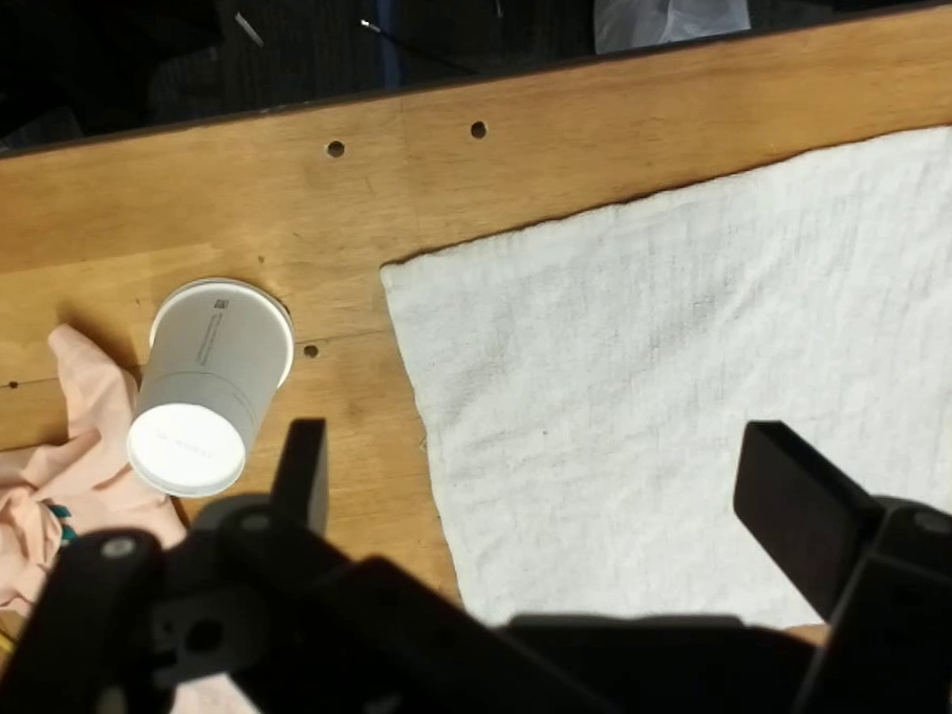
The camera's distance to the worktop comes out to 45.6 centimetres.
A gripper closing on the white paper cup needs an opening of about 6.9 centimetres.
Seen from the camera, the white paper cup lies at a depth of 39.7 centimetres.
